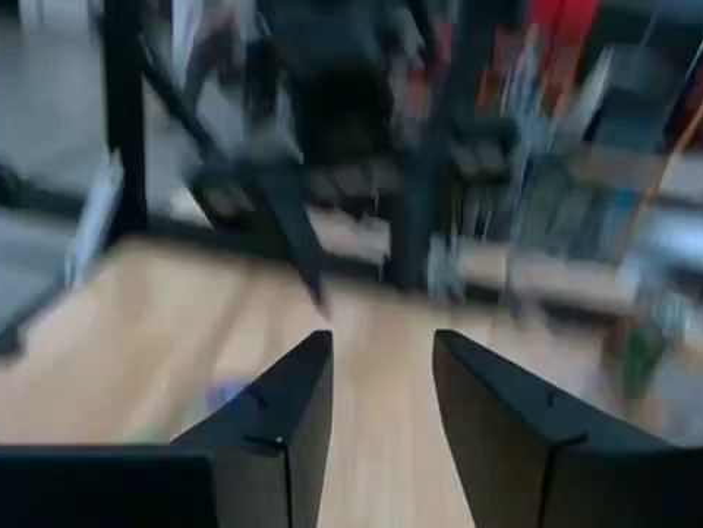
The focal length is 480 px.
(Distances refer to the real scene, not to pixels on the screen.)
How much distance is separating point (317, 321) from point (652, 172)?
2021mm

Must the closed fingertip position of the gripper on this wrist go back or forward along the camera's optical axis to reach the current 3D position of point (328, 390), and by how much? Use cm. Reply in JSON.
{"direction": "back", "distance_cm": 1.9}

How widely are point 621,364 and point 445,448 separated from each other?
230 mm

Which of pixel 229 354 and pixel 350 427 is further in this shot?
pixel 229 354

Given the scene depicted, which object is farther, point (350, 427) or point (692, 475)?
point (350, 427)

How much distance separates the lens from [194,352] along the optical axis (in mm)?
448

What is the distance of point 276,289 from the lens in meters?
0.569

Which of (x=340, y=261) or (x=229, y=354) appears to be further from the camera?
(x=340, y=261)

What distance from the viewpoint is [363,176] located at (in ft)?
0.856

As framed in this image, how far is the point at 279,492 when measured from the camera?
53 mm

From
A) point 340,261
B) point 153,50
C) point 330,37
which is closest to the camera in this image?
point 330,37

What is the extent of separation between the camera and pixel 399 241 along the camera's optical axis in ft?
0.788

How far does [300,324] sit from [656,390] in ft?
1.140

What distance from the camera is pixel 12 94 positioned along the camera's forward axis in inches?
134.74

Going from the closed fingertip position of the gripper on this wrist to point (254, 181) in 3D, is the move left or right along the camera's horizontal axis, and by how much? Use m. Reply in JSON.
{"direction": "left", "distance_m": 0.059}

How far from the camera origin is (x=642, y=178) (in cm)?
202.7

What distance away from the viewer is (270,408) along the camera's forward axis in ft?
0.221

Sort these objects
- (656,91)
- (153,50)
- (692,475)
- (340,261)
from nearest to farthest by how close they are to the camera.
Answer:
(692,475) → (153,50) → (340,261) → (656,91)

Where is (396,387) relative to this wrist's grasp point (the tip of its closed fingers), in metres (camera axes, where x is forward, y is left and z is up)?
(0.347, -0.035, -0.100)

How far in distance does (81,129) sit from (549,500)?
366.9cm

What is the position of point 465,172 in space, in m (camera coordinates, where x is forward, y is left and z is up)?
(0.270, -0.064, 0.052)

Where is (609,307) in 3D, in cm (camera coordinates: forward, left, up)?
(63.8, -34.4, -5.8)

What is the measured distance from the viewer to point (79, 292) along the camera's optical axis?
496 mm

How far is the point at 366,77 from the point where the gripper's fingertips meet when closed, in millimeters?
167

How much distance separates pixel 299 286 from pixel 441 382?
0.493 metres

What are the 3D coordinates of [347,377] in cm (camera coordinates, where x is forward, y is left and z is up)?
(45.6, 0.4, -11.0)

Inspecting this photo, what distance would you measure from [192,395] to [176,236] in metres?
0.270
